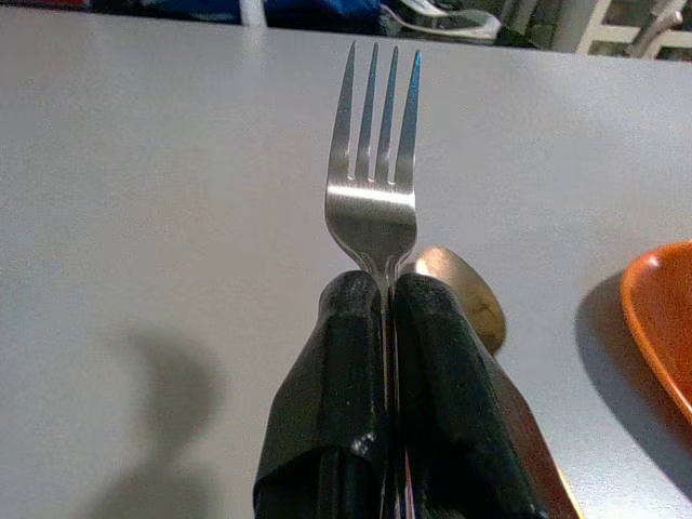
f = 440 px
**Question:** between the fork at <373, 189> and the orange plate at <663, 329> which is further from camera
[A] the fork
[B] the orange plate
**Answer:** [B]

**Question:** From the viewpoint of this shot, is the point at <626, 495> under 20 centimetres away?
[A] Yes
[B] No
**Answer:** [A]

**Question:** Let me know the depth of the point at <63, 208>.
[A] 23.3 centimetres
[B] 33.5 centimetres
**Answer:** [A]

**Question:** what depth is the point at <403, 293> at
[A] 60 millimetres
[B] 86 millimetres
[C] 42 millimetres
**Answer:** [B]

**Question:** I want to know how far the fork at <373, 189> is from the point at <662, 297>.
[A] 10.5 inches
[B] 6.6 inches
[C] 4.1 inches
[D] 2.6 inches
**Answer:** [B]

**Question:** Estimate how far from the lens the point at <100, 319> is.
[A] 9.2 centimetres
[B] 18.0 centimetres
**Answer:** [B]

